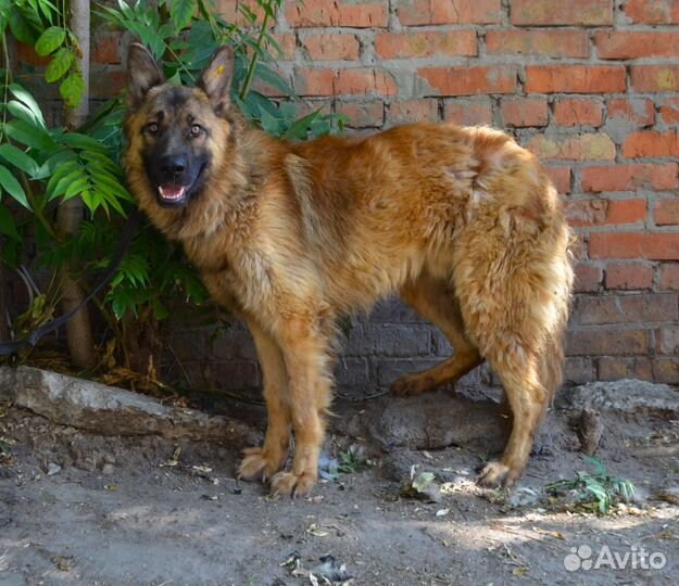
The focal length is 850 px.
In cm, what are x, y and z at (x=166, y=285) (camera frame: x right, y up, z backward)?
(-87, 4, -433)

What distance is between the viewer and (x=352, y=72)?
4676mm

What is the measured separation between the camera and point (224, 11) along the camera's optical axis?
15.1ft

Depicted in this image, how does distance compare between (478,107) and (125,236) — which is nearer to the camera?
(125,236)

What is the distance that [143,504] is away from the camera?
360cm

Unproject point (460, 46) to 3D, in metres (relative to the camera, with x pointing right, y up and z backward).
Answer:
(0.66, 1.35, -4.65)

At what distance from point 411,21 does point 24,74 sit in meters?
2.07

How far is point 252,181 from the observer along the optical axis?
3.98 metres

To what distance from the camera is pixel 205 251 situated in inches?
156

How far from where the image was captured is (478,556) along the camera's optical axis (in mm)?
3229

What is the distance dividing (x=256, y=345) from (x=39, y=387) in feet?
3.41

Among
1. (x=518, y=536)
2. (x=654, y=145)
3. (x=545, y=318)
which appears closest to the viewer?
(x=518, y=536)

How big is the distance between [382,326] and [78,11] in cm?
230

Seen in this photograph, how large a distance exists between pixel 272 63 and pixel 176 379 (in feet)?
6.06

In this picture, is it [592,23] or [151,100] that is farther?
[592,23]

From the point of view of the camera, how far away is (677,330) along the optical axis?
4855 millimetres

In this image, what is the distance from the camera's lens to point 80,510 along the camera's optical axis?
3.49 m

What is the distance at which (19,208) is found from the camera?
14.9ft

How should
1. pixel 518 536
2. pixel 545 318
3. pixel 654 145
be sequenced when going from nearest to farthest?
pixel 518 536 < pixel 545 318 < pixel 654 145

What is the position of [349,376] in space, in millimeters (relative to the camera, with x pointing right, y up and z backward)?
(56, -479, -4926)

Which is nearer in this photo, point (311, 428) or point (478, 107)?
point (311, 428)

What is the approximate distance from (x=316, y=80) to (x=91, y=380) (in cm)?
200

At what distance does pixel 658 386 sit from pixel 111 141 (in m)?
3.19
